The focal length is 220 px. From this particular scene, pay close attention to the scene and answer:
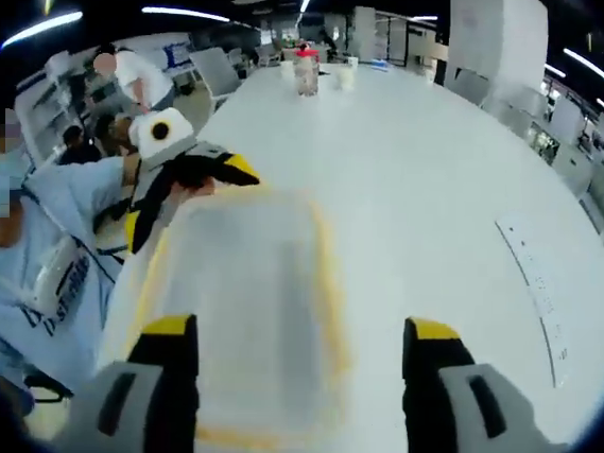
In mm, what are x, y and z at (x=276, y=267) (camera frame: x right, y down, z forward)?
(-28, 45, 239)

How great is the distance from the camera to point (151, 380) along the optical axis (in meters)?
0.05

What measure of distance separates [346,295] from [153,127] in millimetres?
293

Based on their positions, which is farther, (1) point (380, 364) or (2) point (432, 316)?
(2) point (432, 316)

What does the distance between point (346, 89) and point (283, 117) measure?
0.39 metres

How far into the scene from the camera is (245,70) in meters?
4.62

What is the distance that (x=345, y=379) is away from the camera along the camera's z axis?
158mm

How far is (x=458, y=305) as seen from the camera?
0.19 meters

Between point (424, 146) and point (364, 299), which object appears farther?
point (424, 146)

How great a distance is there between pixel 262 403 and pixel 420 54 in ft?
24.75

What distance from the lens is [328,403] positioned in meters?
0.14

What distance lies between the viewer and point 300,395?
5.90 inches

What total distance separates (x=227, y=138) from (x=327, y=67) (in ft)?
3.90

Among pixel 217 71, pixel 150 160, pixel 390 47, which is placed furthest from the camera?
pixel 390 47

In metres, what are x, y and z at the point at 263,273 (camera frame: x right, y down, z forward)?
(-0.041, 0.051, 0.236)

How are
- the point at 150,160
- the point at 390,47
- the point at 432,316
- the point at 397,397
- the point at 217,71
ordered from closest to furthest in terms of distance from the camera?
1. the point at 397,397
2. the point at 432,316
3. the point at 150,160
4. the point at 217,71
5. the point at 390,47

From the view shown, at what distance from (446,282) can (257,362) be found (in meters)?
0.22

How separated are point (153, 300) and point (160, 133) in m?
0.20

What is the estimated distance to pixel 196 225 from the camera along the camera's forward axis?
0.29 metres

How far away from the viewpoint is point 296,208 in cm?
30.0

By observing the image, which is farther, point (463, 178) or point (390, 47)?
point (390, 47)

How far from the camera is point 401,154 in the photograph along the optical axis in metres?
0.39

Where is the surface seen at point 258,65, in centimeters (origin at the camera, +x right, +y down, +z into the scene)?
(-111.9, -417.4, 459.5)
